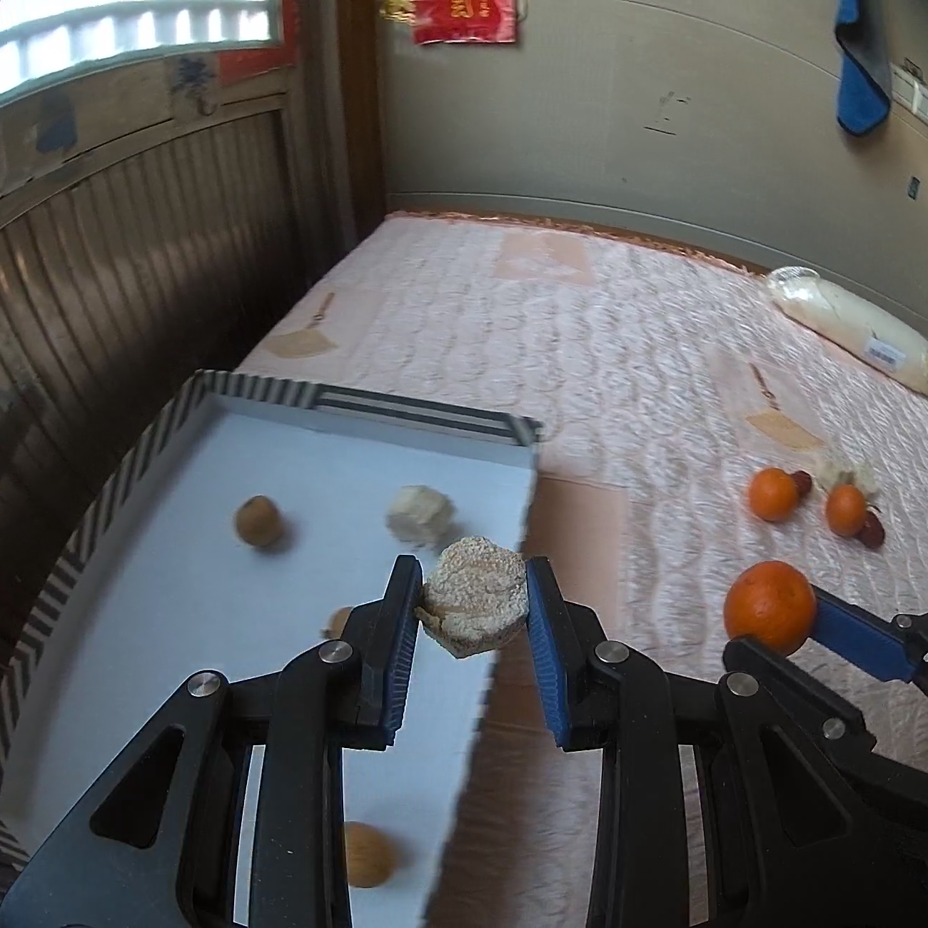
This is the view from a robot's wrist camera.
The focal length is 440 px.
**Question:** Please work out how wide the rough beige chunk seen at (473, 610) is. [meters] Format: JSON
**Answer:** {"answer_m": 0.028}

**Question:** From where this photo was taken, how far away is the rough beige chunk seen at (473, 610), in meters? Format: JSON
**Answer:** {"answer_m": 0.106}

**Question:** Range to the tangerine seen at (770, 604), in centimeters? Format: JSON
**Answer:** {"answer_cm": 10.7}

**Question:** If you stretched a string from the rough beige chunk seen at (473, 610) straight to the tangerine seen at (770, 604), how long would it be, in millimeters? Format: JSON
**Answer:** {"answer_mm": 91}

